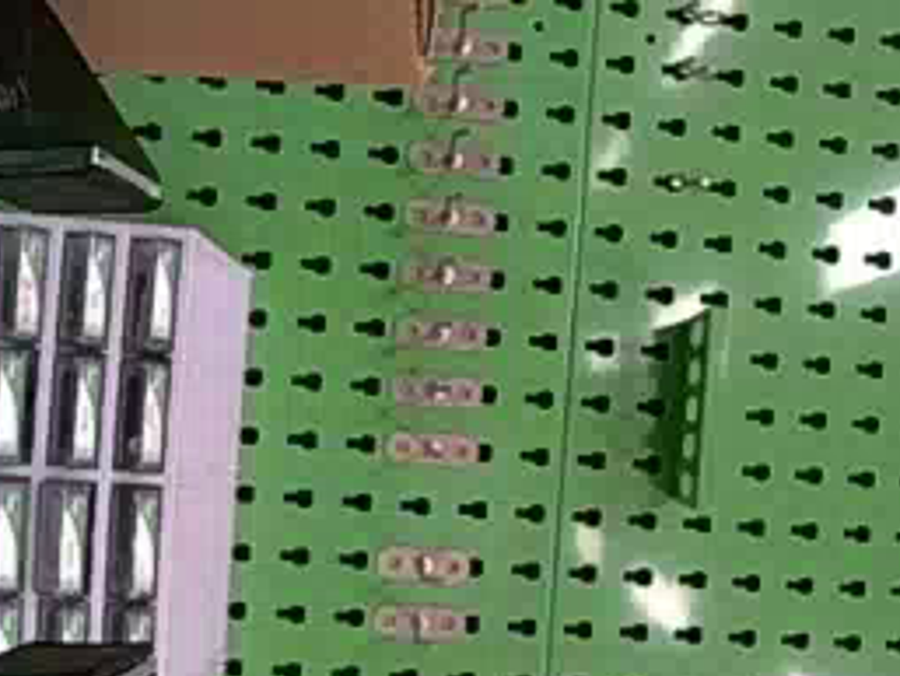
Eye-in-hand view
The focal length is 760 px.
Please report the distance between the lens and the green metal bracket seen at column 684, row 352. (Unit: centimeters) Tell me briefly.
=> Looks like 77.9 centimeters.
